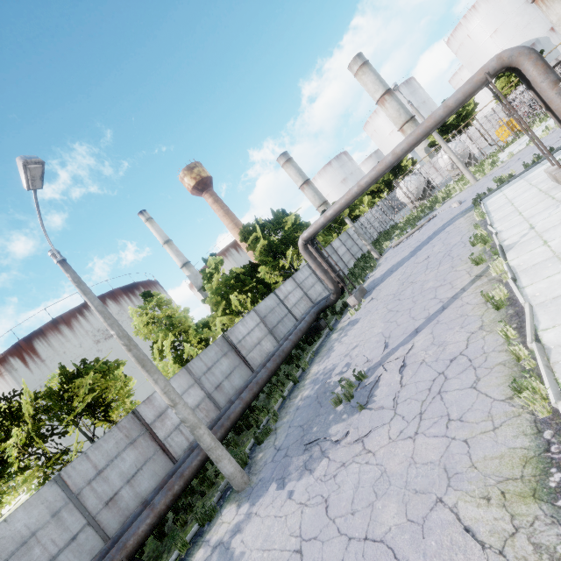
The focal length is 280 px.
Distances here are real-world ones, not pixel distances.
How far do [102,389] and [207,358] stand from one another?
5.89m

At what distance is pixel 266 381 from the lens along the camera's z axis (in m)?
12.8

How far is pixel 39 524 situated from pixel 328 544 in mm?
9547

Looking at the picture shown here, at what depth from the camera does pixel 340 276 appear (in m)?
17.8

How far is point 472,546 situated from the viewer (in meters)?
3.38

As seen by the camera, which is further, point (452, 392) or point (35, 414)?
point (35, 414)

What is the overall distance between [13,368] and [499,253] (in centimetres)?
8702

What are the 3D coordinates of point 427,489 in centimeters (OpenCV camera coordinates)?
(230, 327, 439)

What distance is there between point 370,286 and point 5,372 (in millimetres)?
81756

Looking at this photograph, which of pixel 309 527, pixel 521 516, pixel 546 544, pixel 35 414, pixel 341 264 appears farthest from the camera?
pixel 341 264

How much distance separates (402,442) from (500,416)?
5.92 ft

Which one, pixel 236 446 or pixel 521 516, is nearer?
pixel 521 516

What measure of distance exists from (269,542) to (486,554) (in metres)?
4.21

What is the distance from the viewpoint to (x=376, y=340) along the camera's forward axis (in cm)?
1048

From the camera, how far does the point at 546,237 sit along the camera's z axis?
8.30 m

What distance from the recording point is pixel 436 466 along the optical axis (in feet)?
15.1

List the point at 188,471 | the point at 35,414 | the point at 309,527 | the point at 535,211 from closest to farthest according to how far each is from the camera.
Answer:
the point at 309,527
the point at 188,471
the point at 535,211
the point at 35,414

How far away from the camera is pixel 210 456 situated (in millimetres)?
8141

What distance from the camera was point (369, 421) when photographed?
674 cm

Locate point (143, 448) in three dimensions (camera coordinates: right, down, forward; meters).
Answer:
(-5.46, 6.68, 11.16)

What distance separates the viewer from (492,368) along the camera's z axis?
218 inches

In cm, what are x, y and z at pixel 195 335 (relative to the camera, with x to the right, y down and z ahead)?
(-547, 351, 1797)

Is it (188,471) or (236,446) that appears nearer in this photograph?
(188,471)
